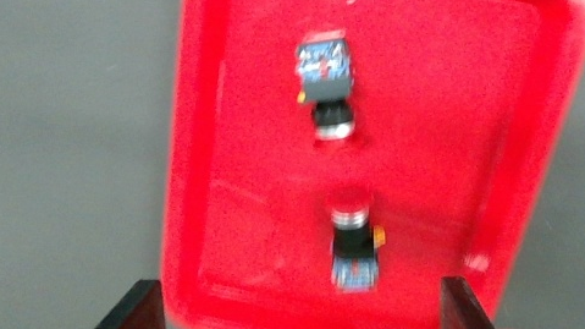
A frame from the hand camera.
- How much should the hand move in the plane perpendicular to the gripper's axis to point right at the tray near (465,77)?
- Right 10.6 cm and up 8.4 cm
- How much does the wrist need to advance for the fingertips to be even with the tray?
- 18.7 cm
